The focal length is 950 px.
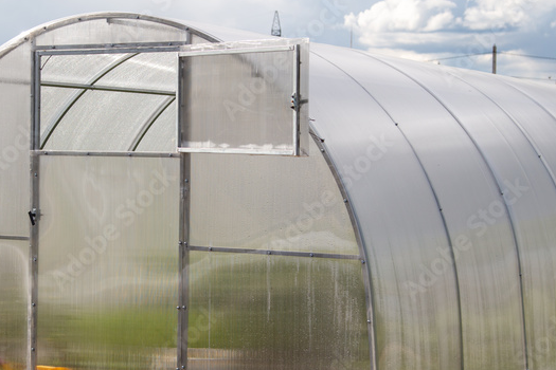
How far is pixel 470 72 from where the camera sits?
11.4 metres

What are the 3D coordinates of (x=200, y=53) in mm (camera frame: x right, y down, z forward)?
(-544, -922, 6686)

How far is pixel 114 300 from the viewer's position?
24.2 ft

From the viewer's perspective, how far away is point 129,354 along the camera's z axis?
7.31 metres

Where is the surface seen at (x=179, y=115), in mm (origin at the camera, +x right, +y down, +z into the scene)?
(-706, -496, 6800)

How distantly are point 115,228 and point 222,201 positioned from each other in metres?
0.97

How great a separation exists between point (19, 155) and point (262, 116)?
2.45 m

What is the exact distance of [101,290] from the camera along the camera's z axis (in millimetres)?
7426

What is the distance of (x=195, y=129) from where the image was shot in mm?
6742

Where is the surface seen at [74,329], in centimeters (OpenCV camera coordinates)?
(-163, 116, 752)

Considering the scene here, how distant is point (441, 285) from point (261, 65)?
213 cm

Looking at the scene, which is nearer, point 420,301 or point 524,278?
point 420,301

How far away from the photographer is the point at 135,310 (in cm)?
730

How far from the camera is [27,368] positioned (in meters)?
7.65

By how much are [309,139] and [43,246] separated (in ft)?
8.22

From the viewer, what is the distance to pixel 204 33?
7.12m

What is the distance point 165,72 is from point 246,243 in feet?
6.43

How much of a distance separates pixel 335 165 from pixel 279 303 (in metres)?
1.07

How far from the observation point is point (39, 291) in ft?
25.0
